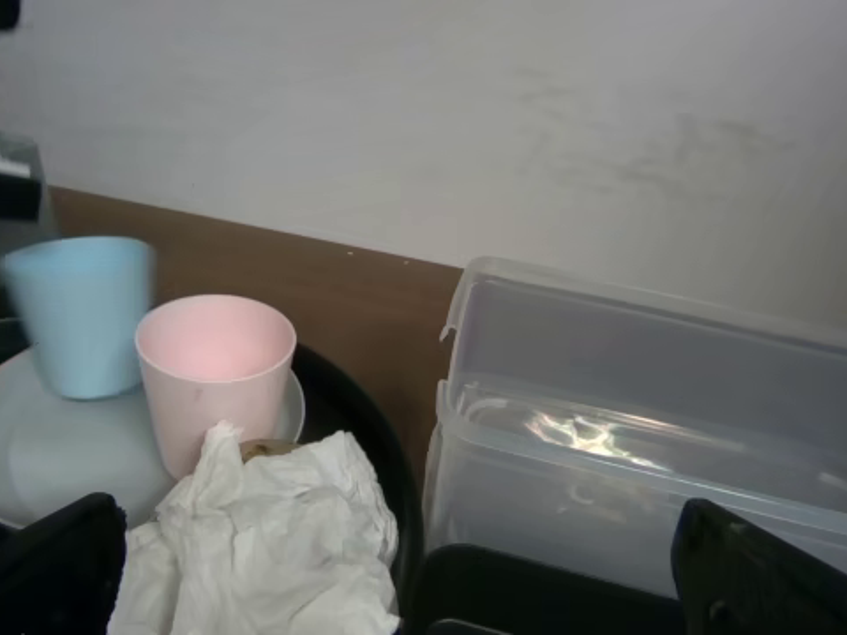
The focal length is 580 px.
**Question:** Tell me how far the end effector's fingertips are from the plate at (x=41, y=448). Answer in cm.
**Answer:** The plate at (x=41, y=448) sits 29.9 cm from the gripper's fingertips.

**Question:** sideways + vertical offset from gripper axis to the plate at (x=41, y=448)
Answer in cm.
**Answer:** The sideways and vertical offset from the gripper's axis to the plate at (x=41, y=448) is 19.8 cm left and 12.7 cm down.

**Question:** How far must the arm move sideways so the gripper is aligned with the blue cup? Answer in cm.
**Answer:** The lateral shift required before the jaws line up with the blue cup is 18.7 cm left.

